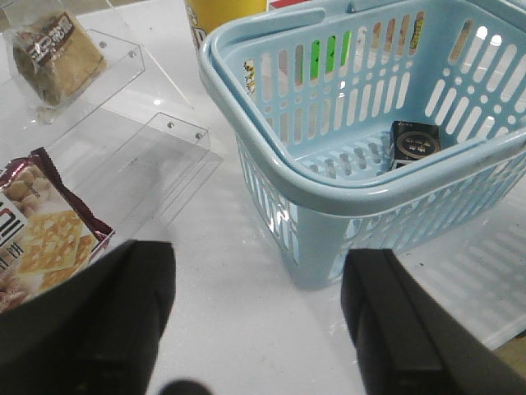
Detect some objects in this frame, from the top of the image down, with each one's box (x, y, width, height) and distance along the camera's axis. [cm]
light blue plastic basket: [200, 0, 326, 287], 45.4 cm
clear plastic display stand: [0, 0, 210, 240], 53.9 cm
brown snack in wrapper: [12, 12, 95, 95], 38.5 cm
small black box: [391, 121, 50, 49], 48.0 cm
waffle snack package: [0, 148, 113, 165], 35.8 cm

